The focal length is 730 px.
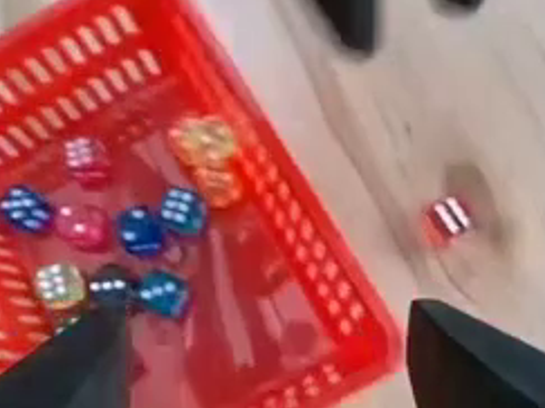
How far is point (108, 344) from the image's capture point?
3.45 inches

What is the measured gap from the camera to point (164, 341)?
257 mm

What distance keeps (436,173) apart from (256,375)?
0.10 meters

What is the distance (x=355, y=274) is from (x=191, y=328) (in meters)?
0.08

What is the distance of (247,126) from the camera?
22.7cm

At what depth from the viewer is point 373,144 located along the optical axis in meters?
0.27

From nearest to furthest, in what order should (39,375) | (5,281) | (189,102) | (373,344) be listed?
1. (39,375)
2. (373,344)
3. (5,281)
4. (189,102)

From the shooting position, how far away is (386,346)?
7.73 inches

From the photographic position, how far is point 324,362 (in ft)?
0.79

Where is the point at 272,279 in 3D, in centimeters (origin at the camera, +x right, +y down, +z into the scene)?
(-0.1, 2.6, 25.9)

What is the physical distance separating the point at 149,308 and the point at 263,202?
5.6cm

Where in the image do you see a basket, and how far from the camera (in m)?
(270, 247), 0.262 m

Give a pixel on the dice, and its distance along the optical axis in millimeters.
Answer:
[131, 229], 255 millimeters

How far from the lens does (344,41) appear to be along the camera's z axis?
15.0cm

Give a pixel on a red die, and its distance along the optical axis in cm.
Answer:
(447,218), 24.9 cm

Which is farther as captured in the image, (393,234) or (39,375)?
(393,234)

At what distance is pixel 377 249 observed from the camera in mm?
262

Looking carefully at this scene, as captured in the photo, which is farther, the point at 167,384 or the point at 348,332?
the point at 167,384

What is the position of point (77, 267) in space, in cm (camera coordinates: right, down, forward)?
(-7.1, 2.3, 26.1)

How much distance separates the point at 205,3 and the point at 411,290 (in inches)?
5.52
